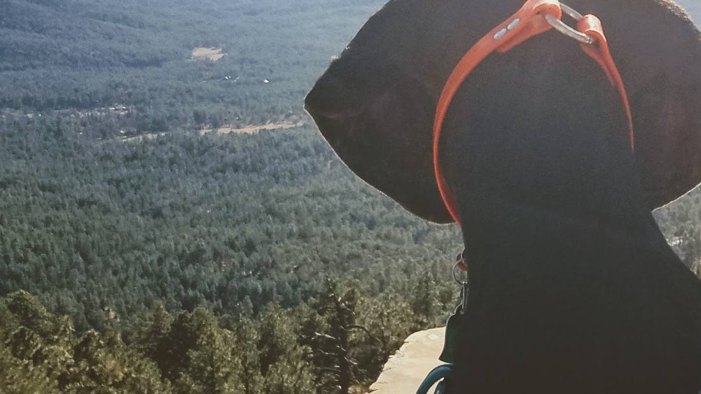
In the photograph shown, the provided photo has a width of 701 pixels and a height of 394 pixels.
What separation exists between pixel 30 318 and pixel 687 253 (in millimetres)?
50526

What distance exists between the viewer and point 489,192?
131cm

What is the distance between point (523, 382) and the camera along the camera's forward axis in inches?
46.1

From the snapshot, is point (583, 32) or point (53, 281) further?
point (53, 281)

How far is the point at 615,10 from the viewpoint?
146 centimetres

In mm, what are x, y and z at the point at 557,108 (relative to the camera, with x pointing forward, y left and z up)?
(1303, -365, 154)

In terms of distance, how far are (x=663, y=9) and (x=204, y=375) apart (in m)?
20.1

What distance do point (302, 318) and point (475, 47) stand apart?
33.6 metres

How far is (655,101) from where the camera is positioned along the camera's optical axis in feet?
4.73

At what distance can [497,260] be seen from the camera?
4.18 ft

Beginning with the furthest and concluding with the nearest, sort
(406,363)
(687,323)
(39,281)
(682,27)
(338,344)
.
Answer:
1. (39,281)
2. (338,344)
3. (406,363)
4. (682,27)
5. (687,323)

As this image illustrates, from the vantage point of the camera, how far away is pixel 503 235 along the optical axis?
4.20ft

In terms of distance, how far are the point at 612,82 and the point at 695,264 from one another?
1401 inches

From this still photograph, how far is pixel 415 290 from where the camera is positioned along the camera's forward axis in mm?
36815

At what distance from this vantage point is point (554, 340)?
118 centimetres

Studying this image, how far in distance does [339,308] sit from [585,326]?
24775 millimetres

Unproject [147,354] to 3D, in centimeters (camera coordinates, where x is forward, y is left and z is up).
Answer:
(2620, 745, -579)

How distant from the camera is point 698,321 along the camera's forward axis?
4.10 ft

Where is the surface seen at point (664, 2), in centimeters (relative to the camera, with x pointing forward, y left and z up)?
(149, -63, 39)

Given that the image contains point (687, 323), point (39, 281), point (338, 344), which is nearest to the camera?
point (687, 323)

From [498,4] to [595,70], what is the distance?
0.85 feet

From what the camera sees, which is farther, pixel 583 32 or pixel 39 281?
pixel 39 281

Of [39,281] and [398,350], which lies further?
[39,281]
